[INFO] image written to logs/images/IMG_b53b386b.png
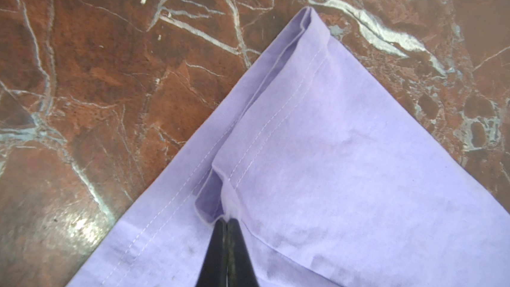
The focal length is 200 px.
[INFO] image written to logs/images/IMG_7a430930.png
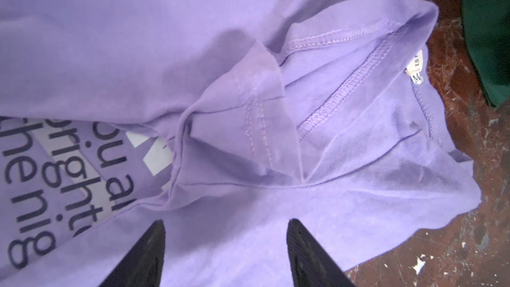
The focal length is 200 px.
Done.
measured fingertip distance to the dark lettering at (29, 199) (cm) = 10.2
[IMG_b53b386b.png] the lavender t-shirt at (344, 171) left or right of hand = right
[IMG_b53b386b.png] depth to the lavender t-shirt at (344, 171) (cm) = 13.2
